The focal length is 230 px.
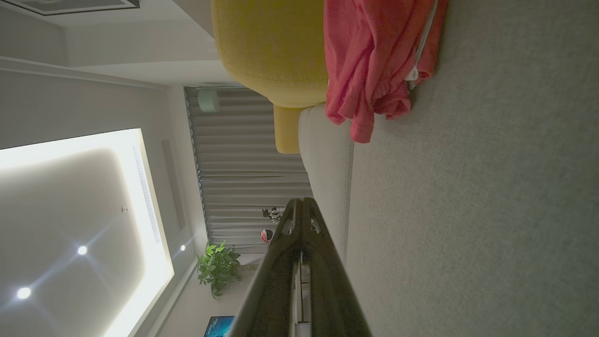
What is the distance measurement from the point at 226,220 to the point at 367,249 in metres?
4.206

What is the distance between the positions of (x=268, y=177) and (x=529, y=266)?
400.8 cm

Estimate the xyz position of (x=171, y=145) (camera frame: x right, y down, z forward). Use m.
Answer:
(-2.063, -0.670, 3.675)

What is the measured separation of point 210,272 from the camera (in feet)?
11.530

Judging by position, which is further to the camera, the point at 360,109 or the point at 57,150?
the point at 57,150

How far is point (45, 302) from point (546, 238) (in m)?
2.639

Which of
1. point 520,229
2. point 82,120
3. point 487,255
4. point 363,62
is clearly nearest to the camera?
point 520,229

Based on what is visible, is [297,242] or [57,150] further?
[57,150]

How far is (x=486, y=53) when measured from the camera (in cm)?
13.6

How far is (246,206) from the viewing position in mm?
4191

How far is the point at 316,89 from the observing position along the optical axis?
1.894 ft

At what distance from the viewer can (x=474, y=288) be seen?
15.5cm

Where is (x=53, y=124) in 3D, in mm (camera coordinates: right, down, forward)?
(-2026, -513, 1800)

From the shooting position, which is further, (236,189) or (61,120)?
(236,189)

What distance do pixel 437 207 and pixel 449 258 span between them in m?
0.040

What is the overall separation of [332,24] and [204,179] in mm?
4170

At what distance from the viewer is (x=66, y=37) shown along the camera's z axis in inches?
62.93

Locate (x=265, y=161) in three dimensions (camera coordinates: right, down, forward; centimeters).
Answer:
(-59.8, -43.8, 397.8)

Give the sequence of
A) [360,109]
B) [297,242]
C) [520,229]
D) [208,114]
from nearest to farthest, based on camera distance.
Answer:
[297,242]
[520,229]
[360,109]
[208,114]

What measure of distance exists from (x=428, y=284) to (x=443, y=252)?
0.040 meters

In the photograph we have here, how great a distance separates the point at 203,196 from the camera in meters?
4.122

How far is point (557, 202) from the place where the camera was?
0.106 meters

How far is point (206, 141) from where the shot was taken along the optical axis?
383.7 cm
